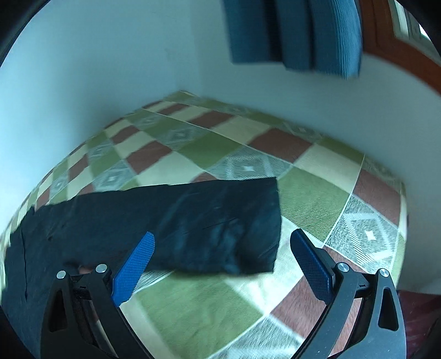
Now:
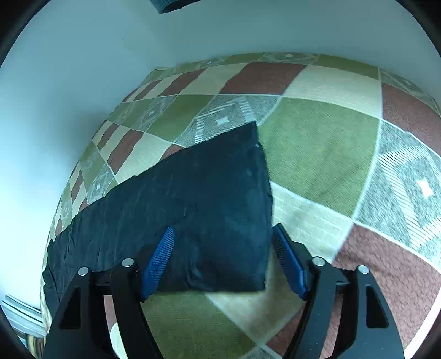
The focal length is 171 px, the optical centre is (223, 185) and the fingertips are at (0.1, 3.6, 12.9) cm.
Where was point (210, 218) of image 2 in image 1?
[247, 225]
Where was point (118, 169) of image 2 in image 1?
[141, 171]
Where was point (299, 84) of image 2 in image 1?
[306, 159]
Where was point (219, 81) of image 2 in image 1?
[247, 133]
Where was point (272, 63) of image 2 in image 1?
[290, 134]
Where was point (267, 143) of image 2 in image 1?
[279, 193]
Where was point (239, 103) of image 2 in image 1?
[262, 159]
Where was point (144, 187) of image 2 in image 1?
[186, 197]
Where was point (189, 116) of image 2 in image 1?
[219, 154]
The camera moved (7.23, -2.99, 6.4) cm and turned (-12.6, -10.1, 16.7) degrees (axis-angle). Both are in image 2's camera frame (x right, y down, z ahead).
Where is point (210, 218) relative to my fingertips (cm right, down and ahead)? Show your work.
In image 1: (247, 225)
Lens distortion: small
With the camera's turn undone = (247, 225) rotated by (12.6, 10.1, -16.7) degrees = (283, 175)
Shift in x = 283 - 210 = 73 px
Pixels from centre = 283 - 223 = 60 px
Depth = (focal length * move right - pixels from centre * move ahead) / shift = (171 * 7.23 - 60 * 6.4) / 73 = (1236.33 - 384) / 73 = 852.33 / 73 = 11.7 cm
Right of the camera = (x - centre x) * depth / focal length = (210 - 223) * 11.7 / 171 = -0.9 cm
Down from the camera = (y - centre y) * depth / focal length = (218 - 185) * 11.7 / 171 = 2.3 cm
Offset = (right, down, depth) - fingertips = (-0.9, 2.3, 11.7) - (0.1, 3.6, 12.9) = (-1.0, -1.3, -1.2) cm
Between the fingers? maybe
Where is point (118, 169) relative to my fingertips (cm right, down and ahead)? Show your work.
In image 1: (141, 171)
Lens distortion: too large to triangulate
Estimated depth: about 26.9 cm
Right of the camera: about -19.0 cm
Down from the camera: about -2.9 cm
Offset = (right, down, depth) - fingertips = (-19.0, -2.9, 26.9) - (0.1, 3.6, 12.9) = (-19.1, -6.5, 14.0) cm
Between the fingers? no
